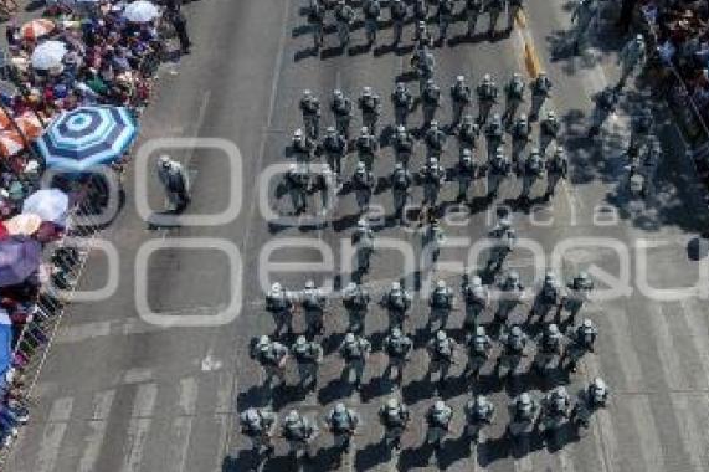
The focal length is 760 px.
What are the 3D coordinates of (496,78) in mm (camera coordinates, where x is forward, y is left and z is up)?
(25274, -4744, 5262)

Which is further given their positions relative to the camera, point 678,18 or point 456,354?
point 678,18

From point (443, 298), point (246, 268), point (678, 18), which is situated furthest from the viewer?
point (678, 18)

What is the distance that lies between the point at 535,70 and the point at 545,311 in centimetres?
998

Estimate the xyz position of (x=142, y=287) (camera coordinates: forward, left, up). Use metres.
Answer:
(20.86, 5.72, -1.39)

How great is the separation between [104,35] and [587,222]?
17.6 metres

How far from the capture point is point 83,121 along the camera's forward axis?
2173cm

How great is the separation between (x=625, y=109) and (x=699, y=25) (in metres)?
4.07

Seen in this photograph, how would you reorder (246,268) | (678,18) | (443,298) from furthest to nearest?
(678,18) → (246,268) → (443,298)

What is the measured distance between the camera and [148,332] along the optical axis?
19.8 metres

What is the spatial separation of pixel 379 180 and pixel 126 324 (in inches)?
318

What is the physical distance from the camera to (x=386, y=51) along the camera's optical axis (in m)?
26.5

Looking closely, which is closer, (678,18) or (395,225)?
(395,225)

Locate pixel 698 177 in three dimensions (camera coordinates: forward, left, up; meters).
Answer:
(21.76, -10.04, 1.72)

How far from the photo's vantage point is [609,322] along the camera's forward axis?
1883 centimetres

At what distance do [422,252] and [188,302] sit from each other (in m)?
6.37

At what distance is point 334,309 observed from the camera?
19.6 m

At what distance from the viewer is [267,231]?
2177 centimetres

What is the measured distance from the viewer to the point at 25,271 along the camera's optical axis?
18804 millimetres

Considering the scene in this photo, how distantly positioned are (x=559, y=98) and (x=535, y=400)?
1112 centimetres

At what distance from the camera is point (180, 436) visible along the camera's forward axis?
17.8 meters

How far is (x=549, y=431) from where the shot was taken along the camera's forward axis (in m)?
17.0

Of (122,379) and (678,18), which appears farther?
(678,18)
